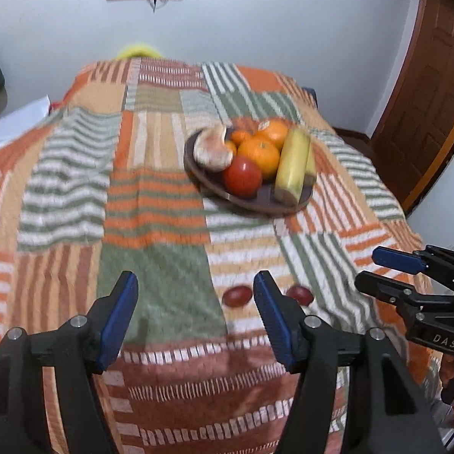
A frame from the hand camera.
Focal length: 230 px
In a top-to-bottom list of what's in the photo, would the red tomato @ column 241, row 177 be placed ahead of the dark red oval fruit @ column 298, row 292?
yes
With y pointing up, when moving the mouse from the dark red oval fruit @ column 298, row 292 to the red tomato @ column 241, row 177, is the vertical offset positive or negative?
positive
With pixel x increasing to the right, is the image centre's x minus the dark red oval fruit @ column 298, row 292's x-coordinate positive or negative?
negative
